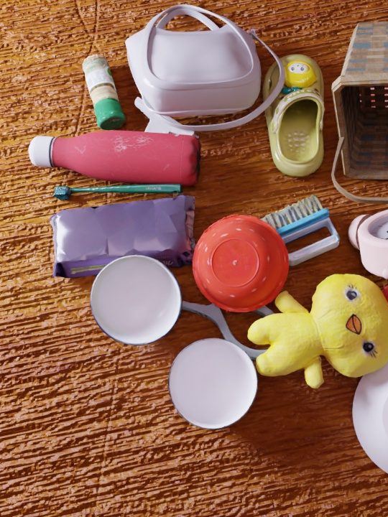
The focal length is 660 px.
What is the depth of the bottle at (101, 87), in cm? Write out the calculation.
Edges: (93, 54), (113, 129)
Real size across the line of sight ≈ 11.4 cm
Size in the image = √((113 - 93)² + (129 - 54)²) = 78 px
Depth = focal length × real size / size in the image = 660 × 11.4 / 78 = 96.5 cm
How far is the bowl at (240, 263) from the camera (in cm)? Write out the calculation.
Edges: (240, 215), (240, 312)
Real size across the line of sight ≈ 12.7 cm
Size in the image = 312 - 215 = 97 px
Depth = focal length × real size / size in the image = 660 × 12.7 / 97 = 86.4 cm
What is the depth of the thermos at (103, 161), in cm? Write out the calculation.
Edges: (28, 152), (199, 160)
Real size across the line of sight ≈ 24.0 cm
Size in the image = √((199 - 28)² + (160 - 152)²) = 171 px
Depth = focal length × real size / size in the image = 660 × 24.0 / 171 = 92.6 cm
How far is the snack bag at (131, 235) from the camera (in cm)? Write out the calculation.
Edges: (53, 244), (193, 229)
Real size across the line of sight ≈ 19.2 cm
Size in the image = √((193 - 53)² + (244 - 229)²) = 141 px
Depth = focal length × real size / size in the image = 660 × 19.2 / 141 = 89.9 cm
